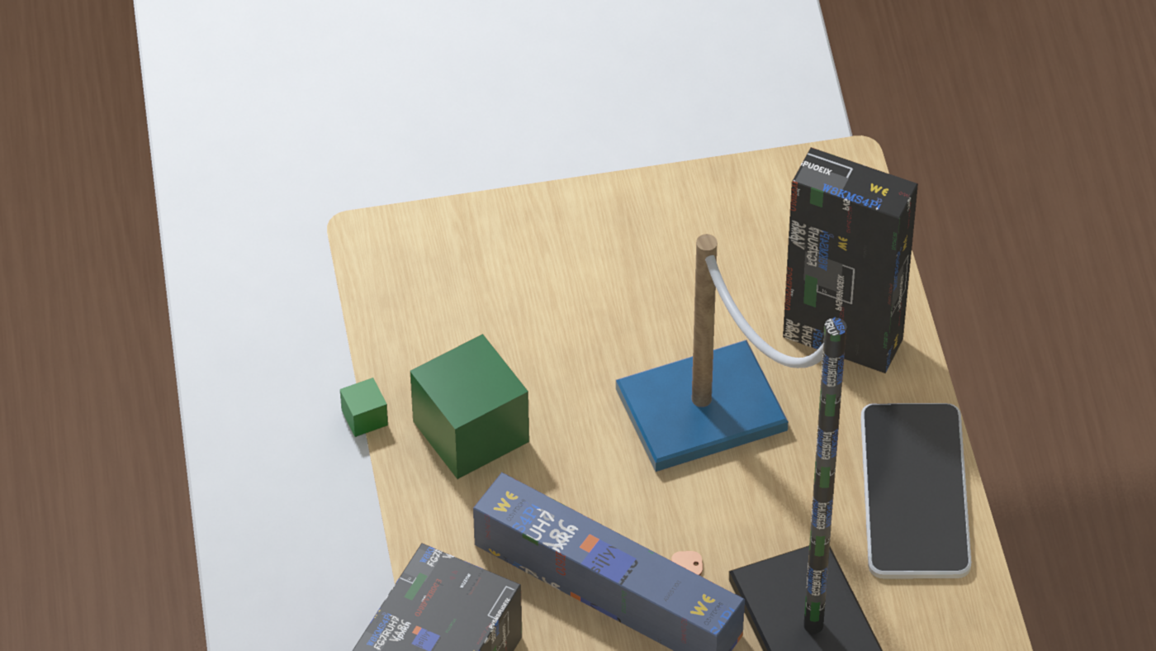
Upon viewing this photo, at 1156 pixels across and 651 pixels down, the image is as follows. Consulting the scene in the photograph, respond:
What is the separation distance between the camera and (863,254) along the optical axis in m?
2.92

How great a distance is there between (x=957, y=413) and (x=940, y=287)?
3.694 ft

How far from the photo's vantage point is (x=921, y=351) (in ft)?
9.95

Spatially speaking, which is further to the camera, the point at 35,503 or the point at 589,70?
the point at 35,503

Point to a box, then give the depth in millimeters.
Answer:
(606, 569), 2860 millimeters

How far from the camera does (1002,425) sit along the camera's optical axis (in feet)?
13.13

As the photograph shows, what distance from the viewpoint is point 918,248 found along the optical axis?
4.14 metres

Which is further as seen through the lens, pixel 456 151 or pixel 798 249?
pixel 456 151

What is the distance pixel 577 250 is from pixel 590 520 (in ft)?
0.92

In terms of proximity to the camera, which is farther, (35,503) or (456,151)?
(35,503)

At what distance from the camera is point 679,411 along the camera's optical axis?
2981 mm

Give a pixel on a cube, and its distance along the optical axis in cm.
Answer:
[470, 406], 292.8 cm

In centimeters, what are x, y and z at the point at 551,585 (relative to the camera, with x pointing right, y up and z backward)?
(-1.9, -18.1, -290.6)

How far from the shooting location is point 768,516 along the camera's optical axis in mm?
2943

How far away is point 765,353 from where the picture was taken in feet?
9.09

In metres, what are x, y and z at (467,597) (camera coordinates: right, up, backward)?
(-0.075, -0.184, -2.823)

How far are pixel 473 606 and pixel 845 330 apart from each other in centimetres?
37.3

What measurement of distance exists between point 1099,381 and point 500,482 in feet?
4.14

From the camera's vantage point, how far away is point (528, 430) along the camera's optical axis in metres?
2.97
